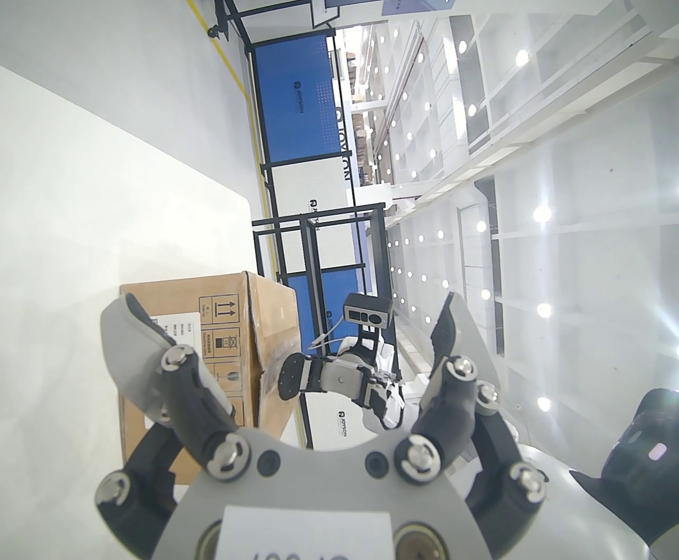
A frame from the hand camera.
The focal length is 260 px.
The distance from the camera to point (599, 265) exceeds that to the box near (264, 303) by 10 ft.
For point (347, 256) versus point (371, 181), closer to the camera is point (347, 256).
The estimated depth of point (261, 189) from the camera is 10 ft.
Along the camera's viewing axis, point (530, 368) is 14 ft out.
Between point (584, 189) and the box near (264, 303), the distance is 17 ft.
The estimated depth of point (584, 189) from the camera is 11 ft.
